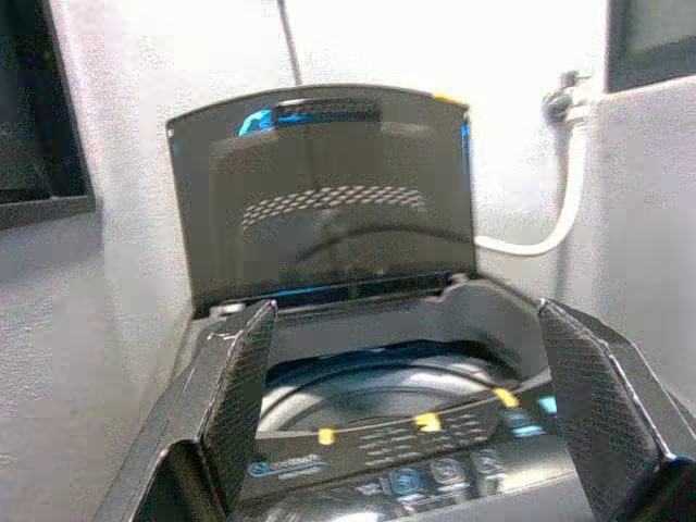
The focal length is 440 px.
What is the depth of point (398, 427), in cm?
35.1
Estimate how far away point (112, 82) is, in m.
0.651
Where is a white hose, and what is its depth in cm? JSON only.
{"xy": [576, 141], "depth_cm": 75.1}
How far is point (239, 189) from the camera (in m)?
0.571
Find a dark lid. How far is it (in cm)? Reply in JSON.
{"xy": [322, 185], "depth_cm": 58.3}
